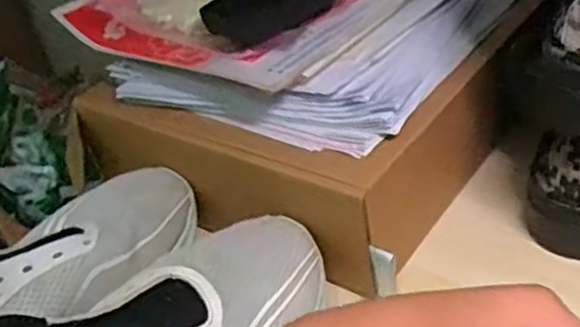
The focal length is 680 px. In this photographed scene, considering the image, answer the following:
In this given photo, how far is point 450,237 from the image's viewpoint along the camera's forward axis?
18.05 inches

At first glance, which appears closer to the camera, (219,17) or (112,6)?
(219,17)

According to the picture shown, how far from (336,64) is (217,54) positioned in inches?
3.37

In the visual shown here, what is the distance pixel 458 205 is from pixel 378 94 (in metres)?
0.116

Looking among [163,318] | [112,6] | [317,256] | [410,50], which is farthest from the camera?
[112,6]

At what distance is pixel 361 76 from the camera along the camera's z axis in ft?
1.437

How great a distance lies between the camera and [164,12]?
20.25 inches

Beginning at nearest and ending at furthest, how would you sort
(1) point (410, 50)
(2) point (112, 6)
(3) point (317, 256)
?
(3) point (317, 256) → (1) point (410, 50) → (2) point (112, 6)

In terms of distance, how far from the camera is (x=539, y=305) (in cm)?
23.0

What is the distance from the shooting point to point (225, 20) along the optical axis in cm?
48.5

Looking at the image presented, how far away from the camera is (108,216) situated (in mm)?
443

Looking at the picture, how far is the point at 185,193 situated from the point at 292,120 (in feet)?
0.296

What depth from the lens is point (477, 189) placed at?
491 mm

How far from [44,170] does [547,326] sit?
2.109 feet

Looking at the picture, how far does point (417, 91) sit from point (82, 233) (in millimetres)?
224

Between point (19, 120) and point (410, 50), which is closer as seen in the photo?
point (410, 50)

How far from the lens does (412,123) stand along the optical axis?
16.49 inches

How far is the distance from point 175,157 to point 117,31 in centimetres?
11.6

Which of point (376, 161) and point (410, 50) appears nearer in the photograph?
point (376, 161)

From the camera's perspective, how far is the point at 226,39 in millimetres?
483

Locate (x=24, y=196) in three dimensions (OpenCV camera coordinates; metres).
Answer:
(-0.283, 0.035, 0.766)

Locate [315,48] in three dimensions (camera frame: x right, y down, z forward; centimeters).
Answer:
(1.7, -7.6, 45.4)

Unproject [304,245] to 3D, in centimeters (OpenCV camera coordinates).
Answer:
(0.9, 4.8, 40.1)
